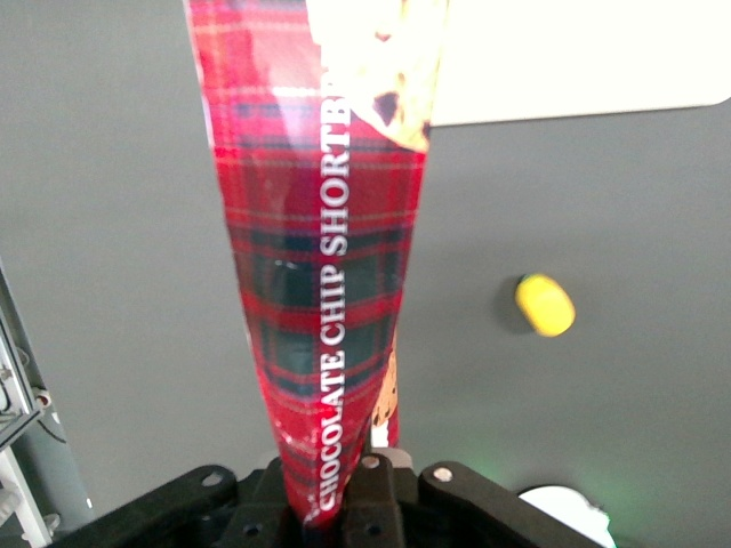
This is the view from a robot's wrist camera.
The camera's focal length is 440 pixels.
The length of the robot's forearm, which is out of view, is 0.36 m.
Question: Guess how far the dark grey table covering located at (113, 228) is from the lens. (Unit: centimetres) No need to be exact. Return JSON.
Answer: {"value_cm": 50}

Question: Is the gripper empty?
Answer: No, it isn't.

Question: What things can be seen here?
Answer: A red tartan shortbread packet, black gripper fingers, a small yellow object, a bright white panel, a white rounded object, a metal frame and a grey surface.

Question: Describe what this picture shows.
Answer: A black gripper holds a red tartan packet of chocolate chip shortbread above a grey surface, with a small yellow object lying to the right.

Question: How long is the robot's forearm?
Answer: 0.36 m

